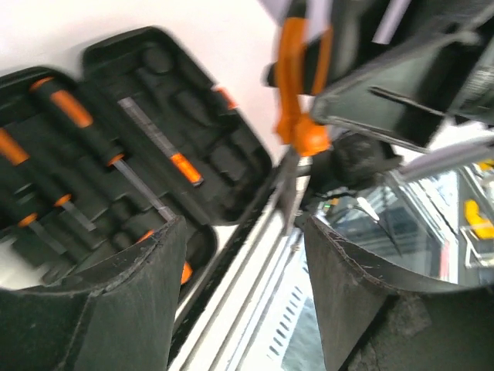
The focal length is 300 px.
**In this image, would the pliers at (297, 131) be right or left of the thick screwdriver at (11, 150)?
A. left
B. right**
B

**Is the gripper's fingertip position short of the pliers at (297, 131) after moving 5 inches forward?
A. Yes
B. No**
B

